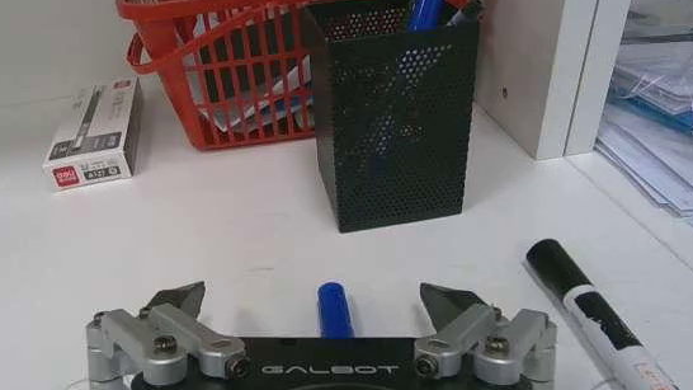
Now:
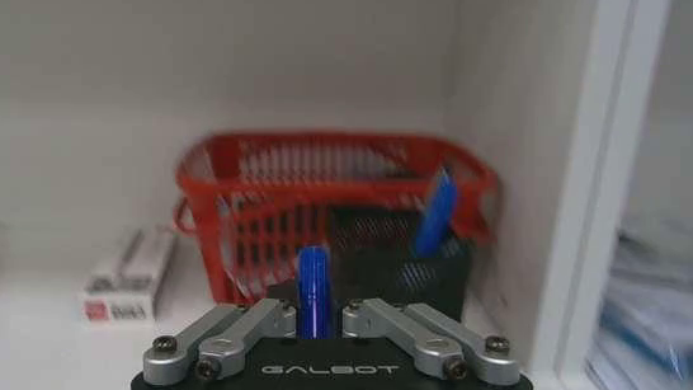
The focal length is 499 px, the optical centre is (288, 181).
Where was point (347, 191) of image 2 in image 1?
out of view
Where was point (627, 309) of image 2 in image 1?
[637, 75]
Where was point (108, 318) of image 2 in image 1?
[81, 182]
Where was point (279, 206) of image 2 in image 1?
[247, 19]
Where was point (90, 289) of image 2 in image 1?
[56, 156]
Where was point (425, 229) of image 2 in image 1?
[420, 12]
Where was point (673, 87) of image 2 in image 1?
out of view
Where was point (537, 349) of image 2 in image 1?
[545, 132]
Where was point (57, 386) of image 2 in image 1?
[42, 255]
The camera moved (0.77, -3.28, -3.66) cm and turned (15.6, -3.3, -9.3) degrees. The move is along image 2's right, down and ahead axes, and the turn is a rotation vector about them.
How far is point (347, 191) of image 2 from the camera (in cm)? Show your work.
In image 1: out of view, so can't triangulate
Depth by eye ≈ 34.5 cm
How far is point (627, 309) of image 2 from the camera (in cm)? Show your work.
In image 1: (637, 75)
Lens distortion: small
Corrected for the turn = (637, 75) rotated by (-15.6, 3.3, 9.3) degrees = (682, 273)
Disparity in x = 682 - 627 = 55 px
Pixels from centre = 682 - 288 = 394 px
Depth = (focal length * move right - pixels from centre * move ahead) / disparity = (499 * 0.77 - 394 * (-3.66)) / 55 = (384.23 - (-1442.04)) / 55 = 1826.27 / 55 = 33.2 cm
